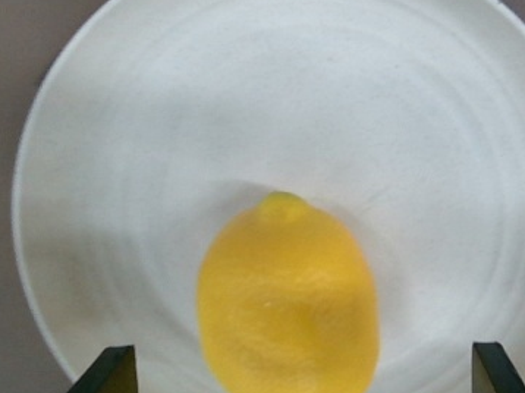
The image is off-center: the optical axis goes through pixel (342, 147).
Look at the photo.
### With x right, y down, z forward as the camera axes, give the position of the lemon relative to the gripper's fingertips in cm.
-0.8, -1.1, 2.7

